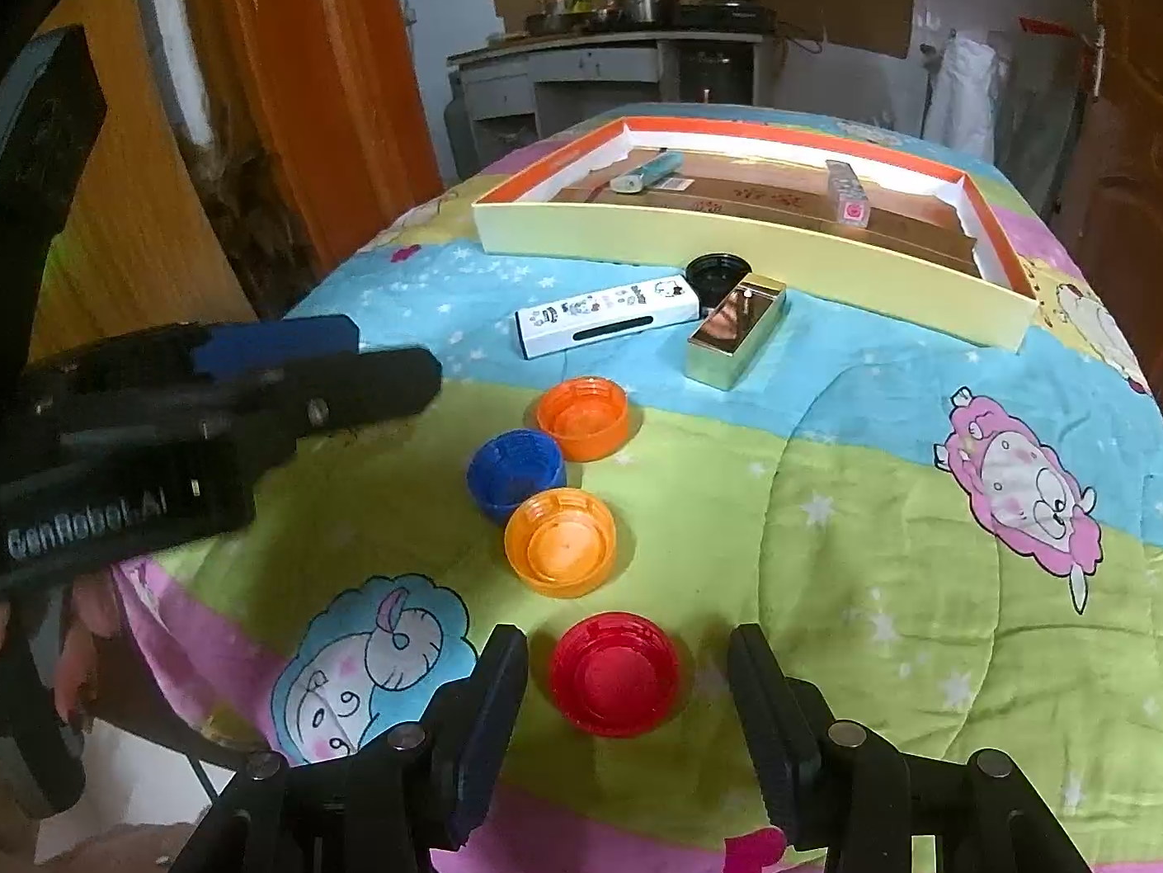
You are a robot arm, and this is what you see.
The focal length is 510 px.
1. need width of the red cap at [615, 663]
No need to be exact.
3 centimeters
